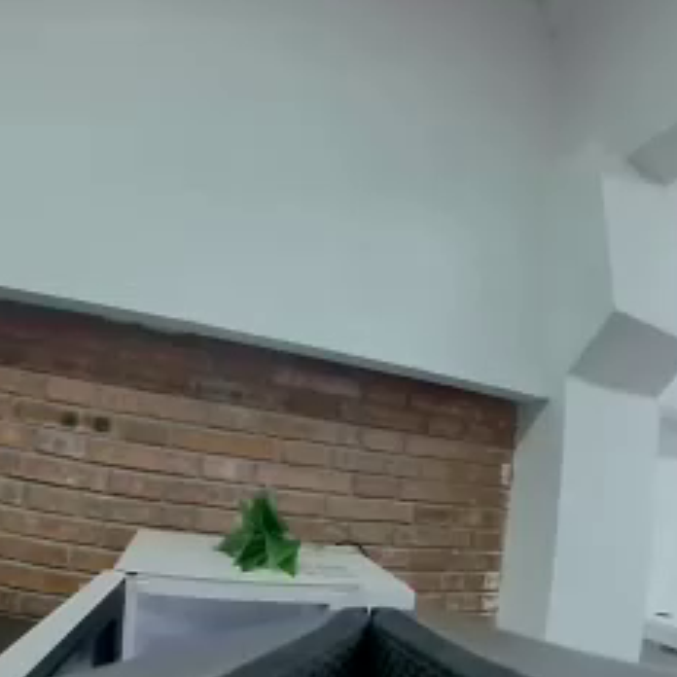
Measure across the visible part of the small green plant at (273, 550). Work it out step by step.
Real size: about 12.2 cm
Edge pixels: (240, 517), (296, 573)
Size in pixels = sqrt((296 - 240)^2 + (573 - 517)^2) = 79 px
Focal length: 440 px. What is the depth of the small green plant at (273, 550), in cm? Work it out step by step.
Depth = focal length * real size / size in pixels = 440 * 12.2 / 79 = 67.9 cm
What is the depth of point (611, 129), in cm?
115.1
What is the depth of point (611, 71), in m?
1.158
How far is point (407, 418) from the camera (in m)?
1.105
